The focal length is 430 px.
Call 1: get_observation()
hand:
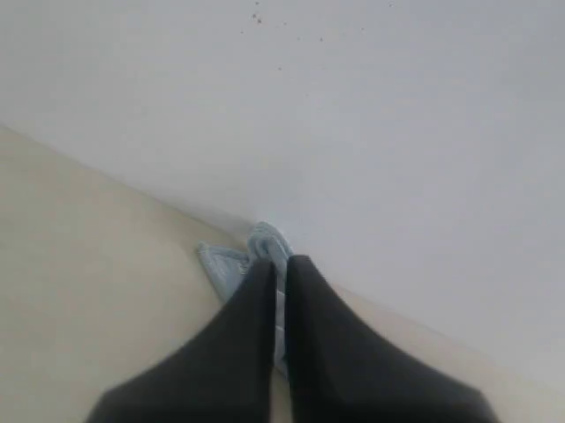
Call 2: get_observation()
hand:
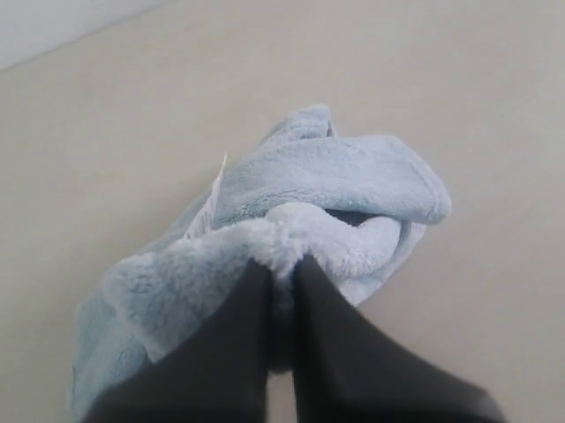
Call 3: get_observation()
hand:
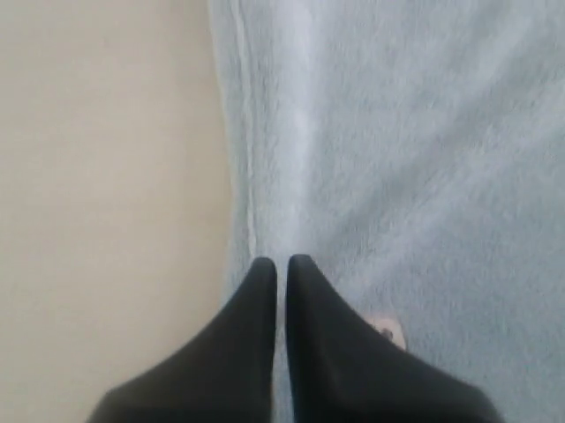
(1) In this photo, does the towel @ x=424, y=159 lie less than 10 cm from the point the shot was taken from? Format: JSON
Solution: {"answer": false}
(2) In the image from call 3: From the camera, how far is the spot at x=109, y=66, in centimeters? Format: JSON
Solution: {"answer_cm": 23.9}
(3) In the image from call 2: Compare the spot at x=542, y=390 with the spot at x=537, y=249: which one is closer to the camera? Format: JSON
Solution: {"answer": "spot at x=542, y=390"}
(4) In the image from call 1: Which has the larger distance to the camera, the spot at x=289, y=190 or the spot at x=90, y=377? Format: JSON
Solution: {"answer": "spot at x=289, y=190"}
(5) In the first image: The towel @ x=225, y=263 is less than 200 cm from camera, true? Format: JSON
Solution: {"answer": true}
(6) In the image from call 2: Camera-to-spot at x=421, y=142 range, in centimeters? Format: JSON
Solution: {"answer_cm": 45.6}
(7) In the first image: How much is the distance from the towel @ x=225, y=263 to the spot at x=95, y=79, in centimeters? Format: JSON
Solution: {"answer_cm": 32.1}
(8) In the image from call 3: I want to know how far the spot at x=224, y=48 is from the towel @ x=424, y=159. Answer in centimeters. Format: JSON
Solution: {"answer_cm": 11.6}
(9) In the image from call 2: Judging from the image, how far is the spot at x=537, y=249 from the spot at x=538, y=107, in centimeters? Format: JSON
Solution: {"answer_cm": 16.6}
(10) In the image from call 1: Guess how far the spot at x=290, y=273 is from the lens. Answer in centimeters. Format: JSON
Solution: {"answer_cm": 10.6}
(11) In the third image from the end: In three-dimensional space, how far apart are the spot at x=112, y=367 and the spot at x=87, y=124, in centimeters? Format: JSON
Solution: {"answer_cm": 37.9}
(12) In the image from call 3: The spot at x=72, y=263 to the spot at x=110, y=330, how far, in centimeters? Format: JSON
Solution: {"answer_cm": 4.0}
